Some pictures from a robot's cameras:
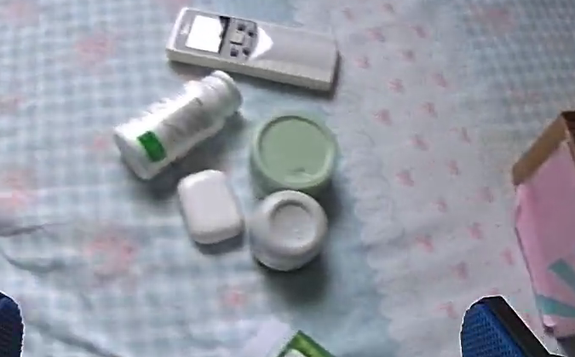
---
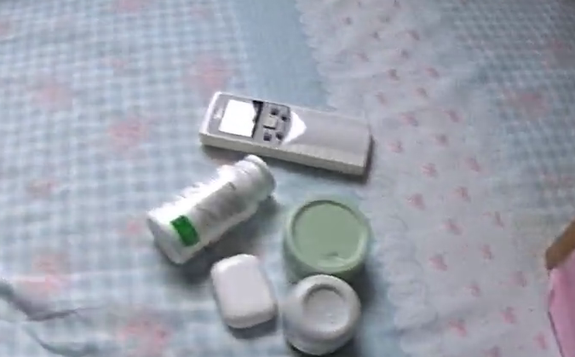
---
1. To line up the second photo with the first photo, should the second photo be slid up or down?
Up
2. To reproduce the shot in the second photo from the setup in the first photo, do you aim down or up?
Up
